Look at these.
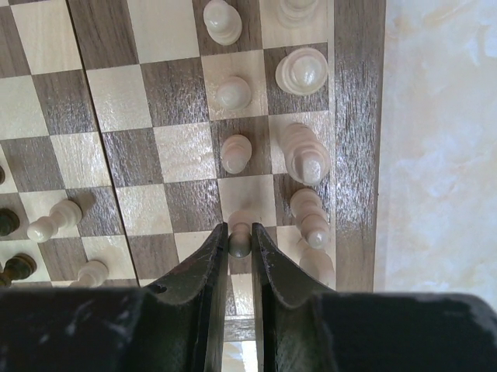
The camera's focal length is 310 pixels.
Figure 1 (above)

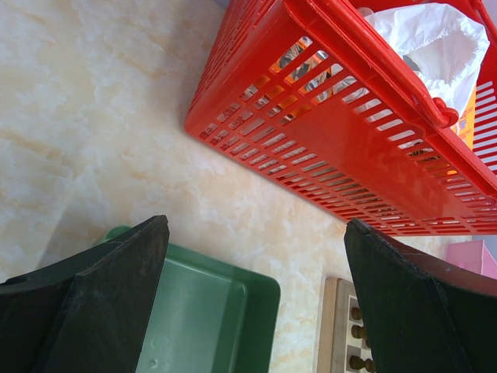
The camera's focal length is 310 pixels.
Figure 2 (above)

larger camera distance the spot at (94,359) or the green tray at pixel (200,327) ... the green tray at pixel (200,327)
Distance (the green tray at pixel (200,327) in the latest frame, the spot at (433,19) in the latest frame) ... 15 inches
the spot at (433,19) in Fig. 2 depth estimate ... 11 inches
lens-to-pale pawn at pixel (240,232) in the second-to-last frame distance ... 6 inches
